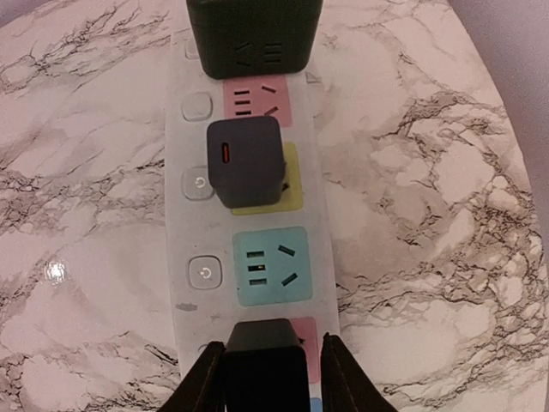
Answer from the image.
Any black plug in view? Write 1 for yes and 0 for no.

1

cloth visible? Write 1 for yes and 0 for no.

0

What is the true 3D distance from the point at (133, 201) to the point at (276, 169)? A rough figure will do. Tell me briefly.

Roughly 108mm.

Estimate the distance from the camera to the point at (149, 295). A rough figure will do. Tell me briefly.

About 157mm from the camera.

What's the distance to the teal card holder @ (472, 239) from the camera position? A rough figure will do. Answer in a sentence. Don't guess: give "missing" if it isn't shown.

missing

